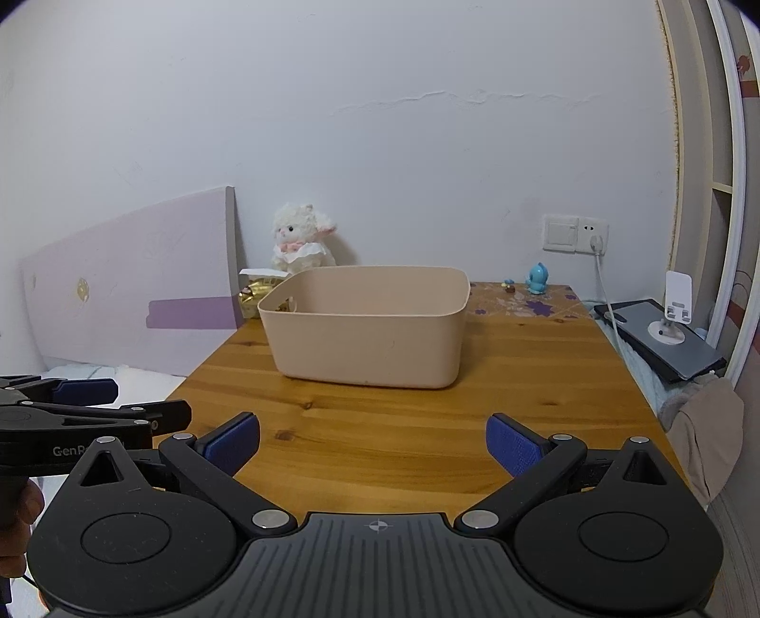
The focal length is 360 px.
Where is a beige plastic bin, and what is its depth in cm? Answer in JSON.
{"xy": [365, 327], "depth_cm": 43.3}
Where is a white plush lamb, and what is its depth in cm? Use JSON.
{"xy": [301, 237], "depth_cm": 76.9}
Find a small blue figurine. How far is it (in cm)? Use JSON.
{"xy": [537, 278], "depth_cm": 73.8}
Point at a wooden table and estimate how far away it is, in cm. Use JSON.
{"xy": [427, 428], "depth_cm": 41.5}
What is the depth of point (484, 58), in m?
0.595
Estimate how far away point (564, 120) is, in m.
0.625
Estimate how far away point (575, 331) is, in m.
0.592
